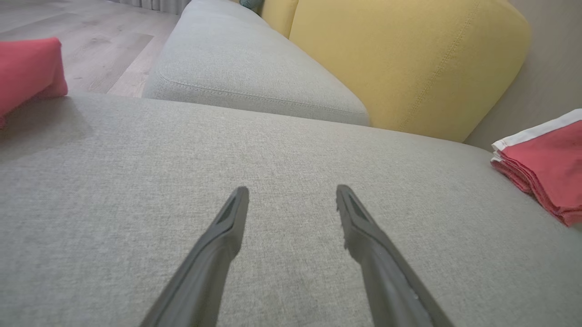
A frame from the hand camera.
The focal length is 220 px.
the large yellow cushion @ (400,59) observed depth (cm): 58.9
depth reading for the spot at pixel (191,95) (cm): 43.0
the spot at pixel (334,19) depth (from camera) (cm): 89.7
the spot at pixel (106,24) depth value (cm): 175.1
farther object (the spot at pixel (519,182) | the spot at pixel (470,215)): spot at pixel (519,182)
